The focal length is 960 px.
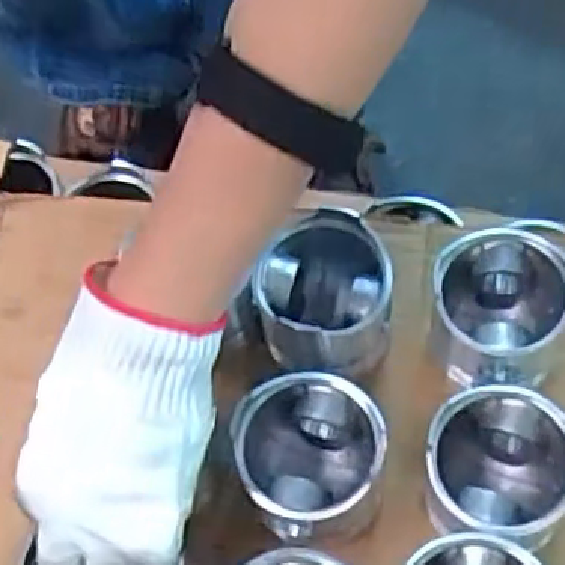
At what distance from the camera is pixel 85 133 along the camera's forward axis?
84.4 centimetres

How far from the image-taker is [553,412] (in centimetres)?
46.9

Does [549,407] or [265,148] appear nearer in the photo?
[265,148]

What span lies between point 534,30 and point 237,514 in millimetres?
653

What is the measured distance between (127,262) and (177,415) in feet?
0.228

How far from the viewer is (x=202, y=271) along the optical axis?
0.401 m

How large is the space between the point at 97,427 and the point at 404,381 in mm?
209

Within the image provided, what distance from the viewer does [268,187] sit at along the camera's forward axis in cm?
38.7

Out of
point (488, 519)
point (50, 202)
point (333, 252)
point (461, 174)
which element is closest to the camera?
point (488, 519)

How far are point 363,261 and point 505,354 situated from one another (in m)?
0.107

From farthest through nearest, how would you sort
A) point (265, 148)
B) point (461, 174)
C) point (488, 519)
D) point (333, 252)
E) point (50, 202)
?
point (461, 174) → point (50, 202) → point (333, 252) → point (488, 519) → point (265, 148)

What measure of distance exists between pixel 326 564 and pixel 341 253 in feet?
0.628

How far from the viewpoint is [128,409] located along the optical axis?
41.6cm

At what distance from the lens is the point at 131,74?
2.779 ft

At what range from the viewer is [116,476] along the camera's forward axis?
41.8 centimetres

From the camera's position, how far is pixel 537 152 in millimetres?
935

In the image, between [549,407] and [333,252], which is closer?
[549,407]

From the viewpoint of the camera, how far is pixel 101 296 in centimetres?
41.8

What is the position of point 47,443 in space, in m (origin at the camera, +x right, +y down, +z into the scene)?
(-0.104, 0.071, 0.430)

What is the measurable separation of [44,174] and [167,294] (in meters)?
0.311

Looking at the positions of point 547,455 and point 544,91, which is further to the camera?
point 544,91

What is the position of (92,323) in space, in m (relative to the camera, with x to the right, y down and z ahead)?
(-0.082, 0.018, 0.421)

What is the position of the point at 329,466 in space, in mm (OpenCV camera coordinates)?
(26, 100, 524)
